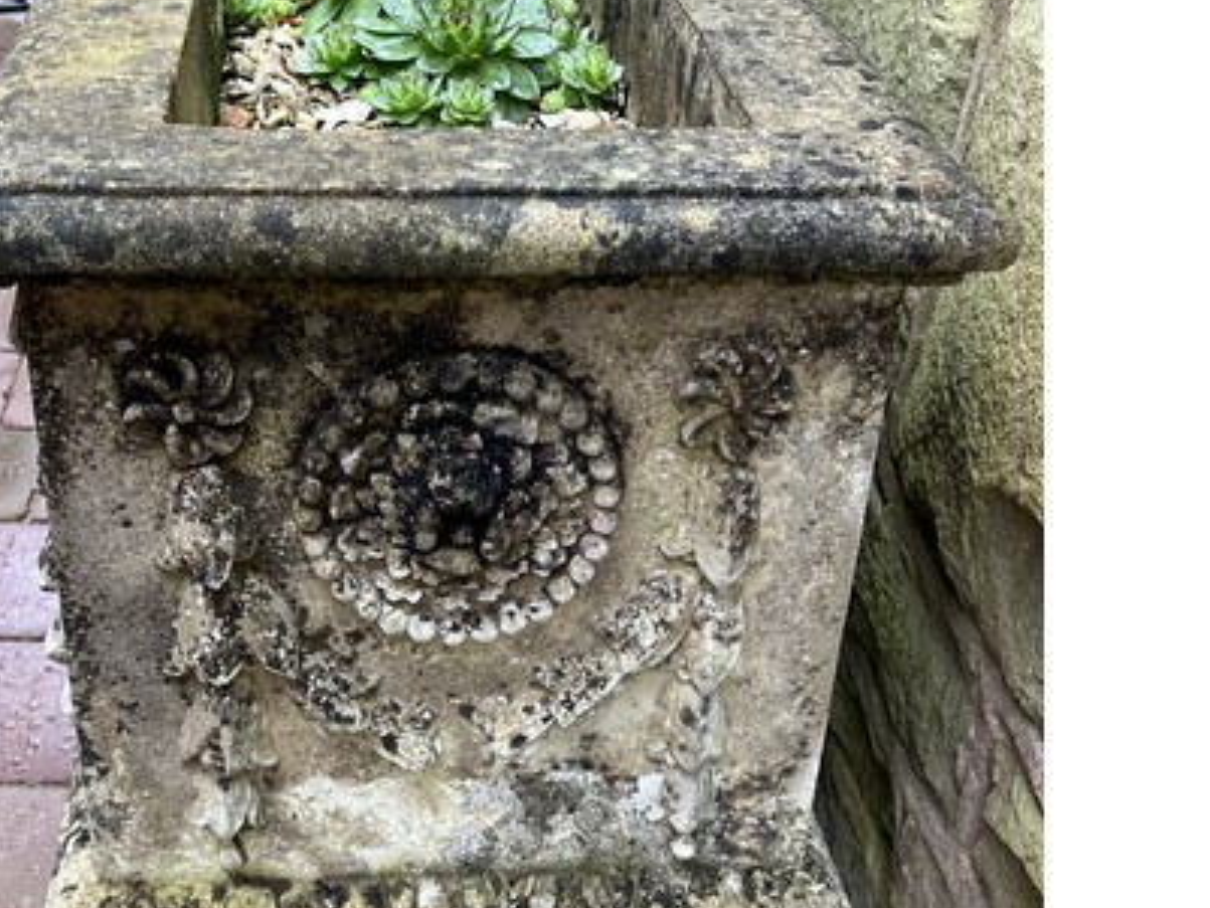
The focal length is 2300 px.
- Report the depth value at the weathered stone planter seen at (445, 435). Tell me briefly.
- Looks like 805 mm.
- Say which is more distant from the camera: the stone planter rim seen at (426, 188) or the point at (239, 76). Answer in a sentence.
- The point at (239, 76) is more distant.
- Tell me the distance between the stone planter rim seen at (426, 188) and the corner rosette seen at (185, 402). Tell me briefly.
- ~116 mm
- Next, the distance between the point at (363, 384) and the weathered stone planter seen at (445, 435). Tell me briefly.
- Looks like 34 mm.
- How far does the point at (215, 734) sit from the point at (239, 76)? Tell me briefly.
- Close to 394 mm.
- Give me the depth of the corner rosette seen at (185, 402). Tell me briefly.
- 793 mm, roughly.
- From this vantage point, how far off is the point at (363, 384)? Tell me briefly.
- 798 mm.
